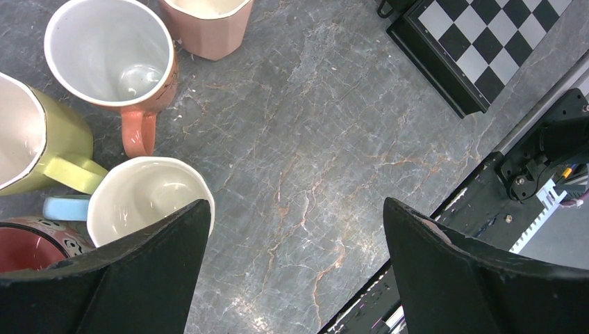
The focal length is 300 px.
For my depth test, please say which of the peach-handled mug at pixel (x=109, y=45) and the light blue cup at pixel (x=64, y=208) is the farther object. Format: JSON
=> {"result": "peach-handled mug"}
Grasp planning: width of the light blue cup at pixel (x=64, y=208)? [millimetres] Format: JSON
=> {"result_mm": 17}
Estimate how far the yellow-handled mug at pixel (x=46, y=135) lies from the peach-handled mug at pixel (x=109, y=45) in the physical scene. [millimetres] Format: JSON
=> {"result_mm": 103}
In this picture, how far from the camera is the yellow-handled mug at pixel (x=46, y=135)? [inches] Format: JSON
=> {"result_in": 7.6}
